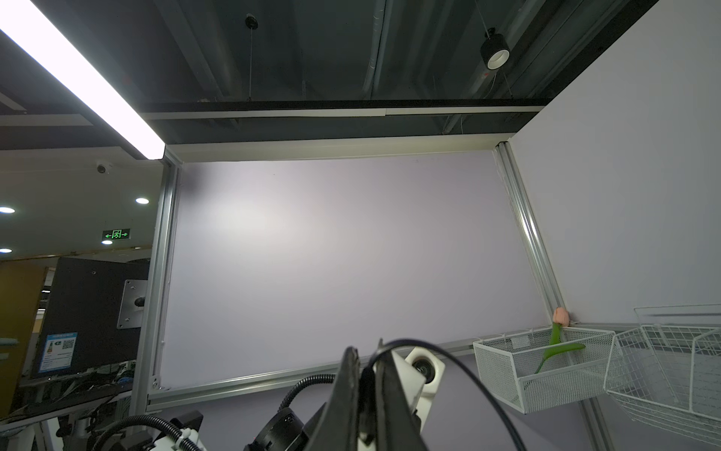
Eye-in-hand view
distance camera the point at [473, 246]
Measure in cm.
=> Approx. 75.6 centimetres.
Which is at a greater distance from the camera, the point at [532, 122] or the point at [169, 221]?
=> The point at [532, 122].
Where along the depth axis is the point at [278, 416], counting from the camera, in cm?
=> Approx. 25.3 centimetres.
What is the direct line distance between the point at [278, 416] and the point at [255, 235], in cm?
=> Approx. 50.0 centimetres.
Distance of the point at [522, 400] from the lens, in cm?
=> Approx. 48.8 centimetres.
Give me the range from the camera to the point at [255, 235]. Measure in cm.
=> Approx. 68.5 centimetres.
What's the camera depth reading for the point at [314, 195], in cm?
=> Approx. 74.5 centimetres.
